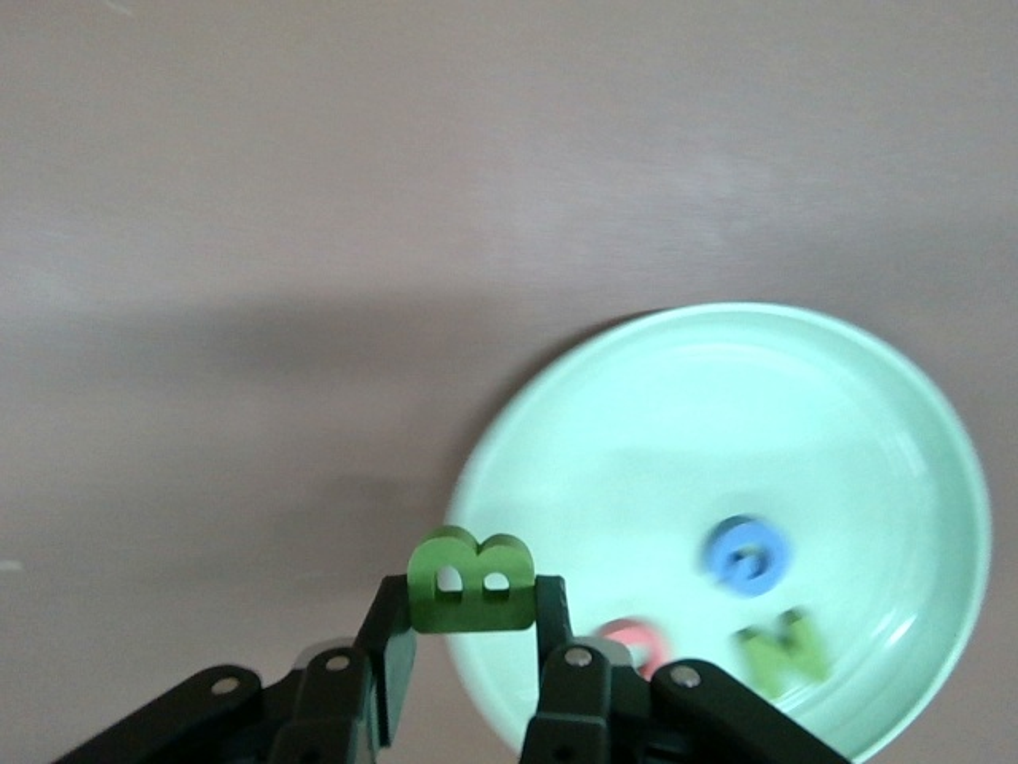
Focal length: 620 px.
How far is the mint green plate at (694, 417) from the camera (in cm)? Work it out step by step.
Actual span ≈ 18.5 cm
Edges: (523, 391), (980, 601)
Span in the image = sqrt((980 - 523)^2 + (601 - 391)^2) = 503 px
Distance = focal length * actual span / span in the image = 620 * 18.5 / 503 = 22.8 cm
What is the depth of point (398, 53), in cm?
21.5
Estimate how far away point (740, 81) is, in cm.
21.9
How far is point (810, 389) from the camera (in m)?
0.232
